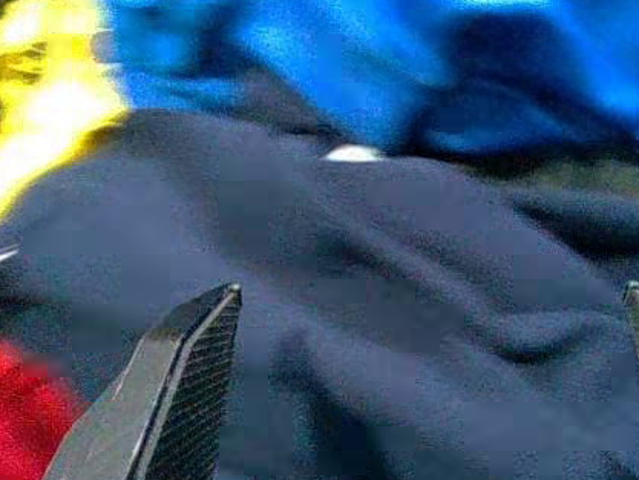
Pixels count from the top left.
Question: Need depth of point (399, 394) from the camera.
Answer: ~12.8 centimetres

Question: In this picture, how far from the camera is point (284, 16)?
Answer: ~19.1 centimetres

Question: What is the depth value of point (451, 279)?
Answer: ~13.7 centimetres

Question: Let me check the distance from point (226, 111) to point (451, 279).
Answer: ~11.4 centimetres

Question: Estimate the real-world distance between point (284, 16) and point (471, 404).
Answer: ~12.9 centimetres

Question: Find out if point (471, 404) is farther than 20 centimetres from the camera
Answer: no

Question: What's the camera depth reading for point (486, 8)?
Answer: ~15.7 centimetres

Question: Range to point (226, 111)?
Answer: ~21.6 centimetres

